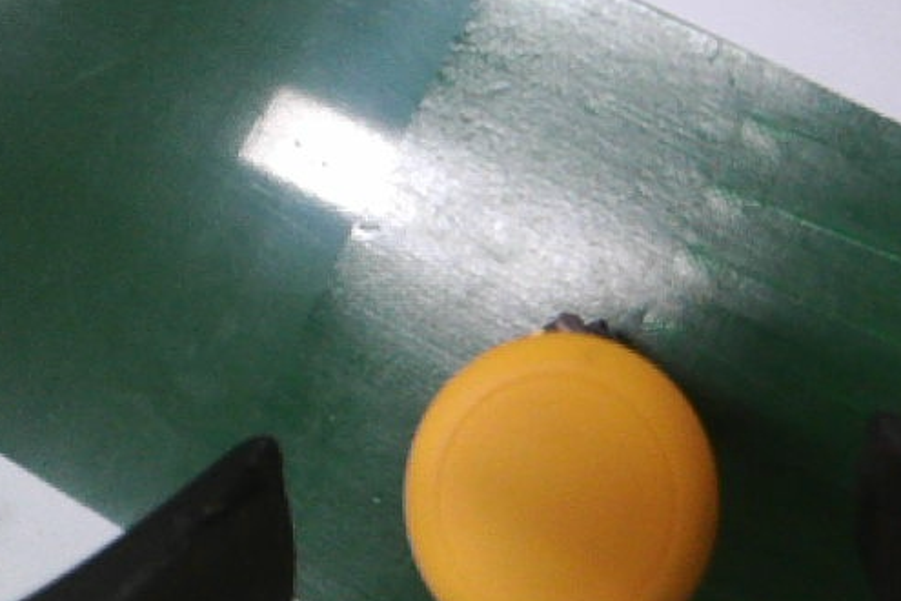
[request] I want to know the distance between the gripper fingertips and the yellow cap. A rough figure will do.
[reply] 8 millimeters
